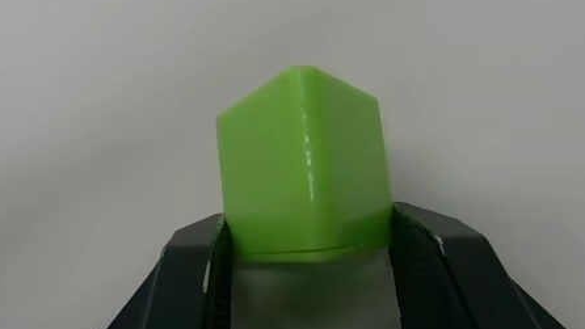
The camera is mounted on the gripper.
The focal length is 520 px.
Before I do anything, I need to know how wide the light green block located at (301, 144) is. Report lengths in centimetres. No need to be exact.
3 cm
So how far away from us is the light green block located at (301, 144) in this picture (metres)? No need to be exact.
0.08 m
